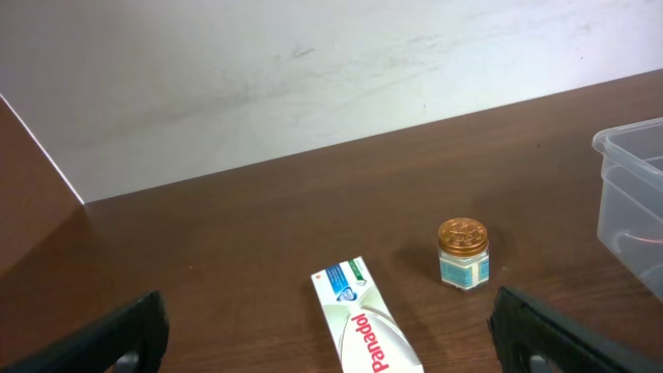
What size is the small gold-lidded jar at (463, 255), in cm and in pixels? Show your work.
True size ≈ 6.1 cm
Endpoints: (463, 218), (463, 289)
Size in pixels = 289 - 218 = 71 px
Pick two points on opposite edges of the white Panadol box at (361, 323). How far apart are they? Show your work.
True size ≈ 4.7 cm
Endpoints: (332, 334), (390, 314)
Size in pixels = √((390 - 332)² + (334 - 314)²) = 61 px
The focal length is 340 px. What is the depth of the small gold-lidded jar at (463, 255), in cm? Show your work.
Distance from the camera = focal length × true size / size in pixels = 340 × 6.1 / 71 = 29.2 cm
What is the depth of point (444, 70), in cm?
57.3
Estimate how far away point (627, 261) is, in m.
0.27
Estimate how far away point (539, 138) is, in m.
0.48
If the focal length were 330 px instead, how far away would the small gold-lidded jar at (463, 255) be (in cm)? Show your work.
Distance from the camera = focal length × true size / size in pixels = 330 × 6.1 / 71 = 28.4 cm
